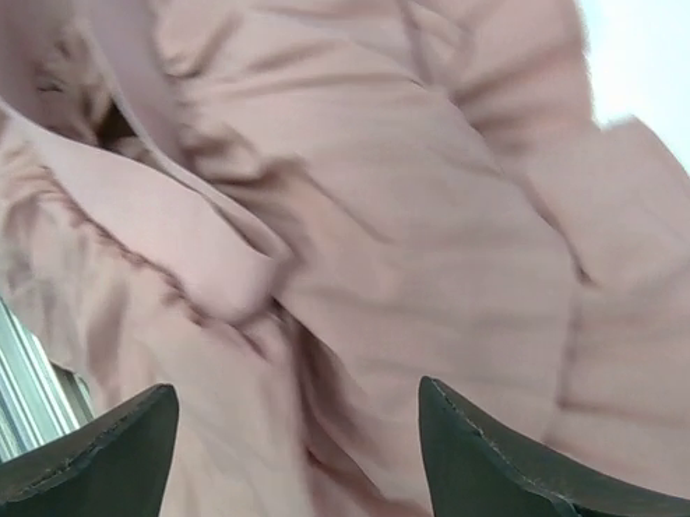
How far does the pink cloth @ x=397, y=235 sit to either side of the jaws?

The lateral shift required before the jaws line up with the pink cloth @ x=397, y=235 is 3.5 centimetres to the right.

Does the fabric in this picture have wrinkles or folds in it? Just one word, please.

Yes

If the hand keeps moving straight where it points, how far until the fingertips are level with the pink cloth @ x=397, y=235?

The axial distance from the jaws to the pink cloth @ x=397, y=235 is 7.1 centimetres.

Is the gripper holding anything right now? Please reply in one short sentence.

The gripper doesn't appear to be holding anything; its jaws are open over the fabric.

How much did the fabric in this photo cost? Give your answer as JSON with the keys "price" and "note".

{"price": null, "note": "The photo can't show what the fabric cost."}

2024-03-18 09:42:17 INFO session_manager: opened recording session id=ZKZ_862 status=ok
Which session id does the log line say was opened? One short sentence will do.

The log line says session ZKZ_862 was opened.

